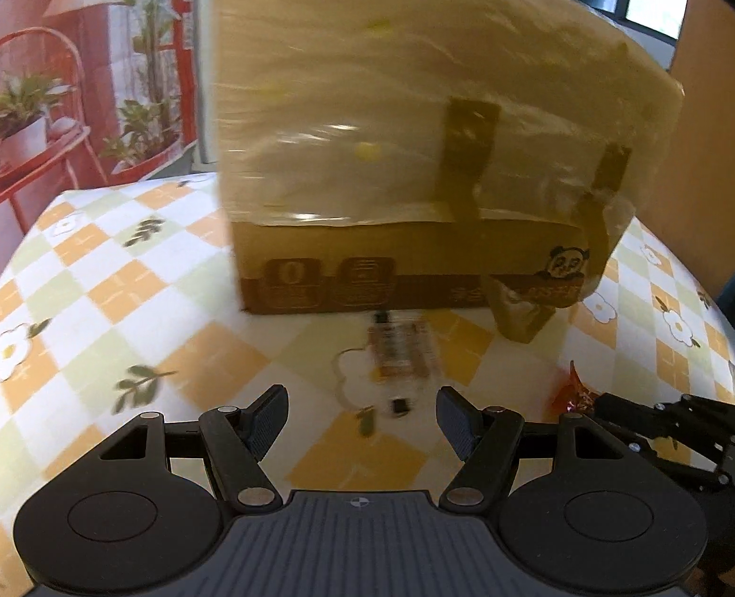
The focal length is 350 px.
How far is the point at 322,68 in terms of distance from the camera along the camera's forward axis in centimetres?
12.2

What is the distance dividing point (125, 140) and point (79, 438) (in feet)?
3.301

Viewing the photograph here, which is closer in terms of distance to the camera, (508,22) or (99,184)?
(508,22)

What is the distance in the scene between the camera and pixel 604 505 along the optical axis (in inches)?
1.88

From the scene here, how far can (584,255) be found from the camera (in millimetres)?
235

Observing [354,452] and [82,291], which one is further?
[82,291]

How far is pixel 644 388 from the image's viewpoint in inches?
8.98

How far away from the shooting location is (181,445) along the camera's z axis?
0.083 meters

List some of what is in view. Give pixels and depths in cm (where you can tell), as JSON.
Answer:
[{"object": "clear-wrapped snack packet", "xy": [399, 358]}, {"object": "red packet", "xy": [572, 391], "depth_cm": 21.6}, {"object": "checkered tablecloth", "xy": [129, 281], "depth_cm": 23.8}, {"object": "tall brown cardboard box", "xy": [414, 155], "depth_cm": 15.8}]

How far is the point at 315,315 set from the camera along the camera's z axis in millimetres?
239

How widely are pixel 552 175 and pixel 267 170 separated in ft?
0.514

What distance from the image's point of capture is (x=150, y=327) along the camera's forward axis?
21.2 cm

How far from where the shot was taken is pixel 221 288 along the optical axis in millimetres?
246

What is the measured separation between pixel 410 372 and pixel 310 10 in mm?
202

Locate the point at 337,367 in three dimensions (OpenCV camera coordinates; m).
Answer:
(-0.018, 0.042, 0.214)

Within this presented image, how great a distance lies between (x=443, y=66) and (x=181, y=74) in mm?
1219

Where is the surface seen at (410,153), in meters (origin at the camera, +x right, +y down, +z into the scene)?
(0.021, -0.069, 0.157)

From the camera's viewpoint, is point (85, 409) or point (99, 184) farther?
point (99, 184)
